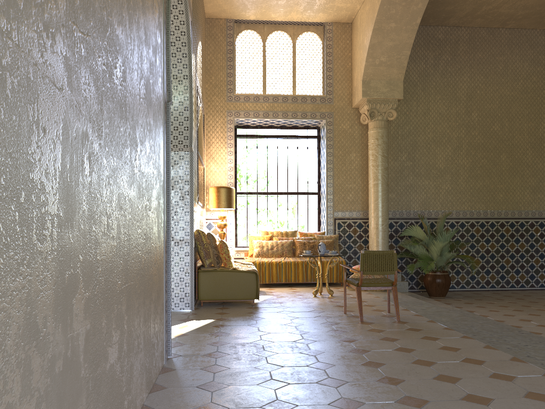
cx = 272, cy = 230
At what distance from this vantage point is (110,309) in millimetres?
3056

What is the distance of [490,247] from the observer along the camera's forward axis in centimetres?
1494

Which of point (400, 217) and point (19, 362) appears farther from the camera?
point (400, 217)

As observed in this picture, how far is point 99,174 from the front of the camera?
2813 millimetres

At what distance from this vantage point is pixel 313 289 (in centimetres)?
1249

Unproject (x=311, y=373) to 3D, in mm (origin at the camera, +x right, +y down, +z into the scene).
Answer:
(415, 1536, 5072)

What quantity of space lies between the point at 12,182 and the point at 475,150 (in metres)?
15.3

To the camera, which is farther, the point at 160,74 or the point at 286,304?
the point at 286,304

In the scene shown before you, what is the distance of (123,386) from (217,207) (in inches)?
388

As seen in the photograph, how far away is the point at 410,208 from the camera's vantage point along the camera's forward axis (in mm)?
14722

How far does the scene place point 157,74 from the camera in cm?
502

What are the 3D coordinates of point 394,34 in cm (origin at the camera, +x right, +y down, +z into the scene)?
(325, -523, 1258)

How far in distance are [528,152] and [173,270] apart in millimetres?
12139

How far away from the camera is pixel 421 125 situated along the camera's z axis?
14762 mm

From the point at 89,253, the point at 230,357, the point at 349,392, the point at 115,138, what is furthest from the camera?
the point at 230,357

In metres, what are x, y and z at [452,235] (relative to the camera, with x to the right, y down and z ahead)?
(5.00, 0.13, 13.12)

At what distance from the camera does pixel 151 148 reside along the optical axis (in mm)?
4665

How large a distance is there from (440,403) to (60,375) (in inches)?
130

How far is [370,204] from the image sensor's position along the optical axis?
13.9 meters

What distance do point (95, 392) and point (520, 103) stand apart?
52.5ft

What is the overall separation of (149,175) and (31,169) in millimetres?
2702

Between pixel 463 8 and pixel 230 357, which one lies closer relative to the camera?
pixel 230 357

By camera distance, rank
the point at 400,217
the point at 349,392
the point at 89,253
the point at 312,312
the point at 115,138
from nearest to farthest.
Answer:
the point at 89,253, the point at 115,138, the point at 349,392, the point at 312,312, the point at 400,217
